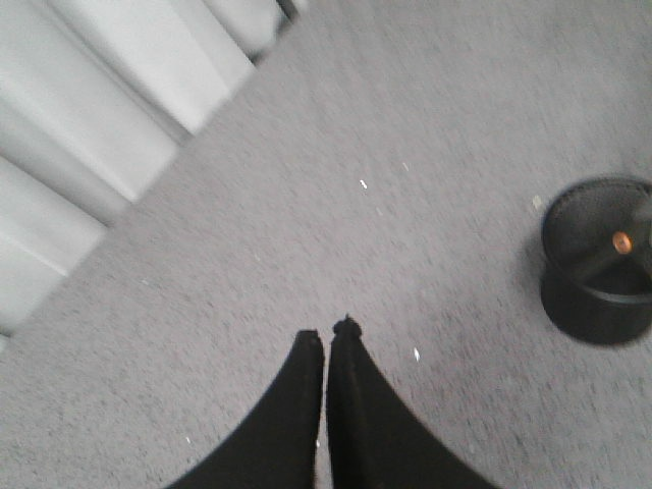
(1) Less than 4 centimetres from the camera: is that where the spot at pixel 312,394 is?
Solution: no
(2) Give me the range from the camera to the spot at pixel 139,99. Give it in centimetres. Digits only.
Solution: 58.2
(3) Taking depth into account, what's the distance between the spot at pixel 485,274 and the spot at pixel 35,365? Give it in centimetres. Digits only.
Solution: 45.4
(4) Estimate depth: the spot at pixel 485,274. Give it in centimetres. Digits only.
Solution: 43.4
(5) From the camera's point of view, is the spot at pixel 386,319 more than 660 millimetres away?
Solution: no
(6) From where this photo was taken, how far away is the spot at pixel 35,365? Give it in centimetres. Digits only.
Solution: 51.8
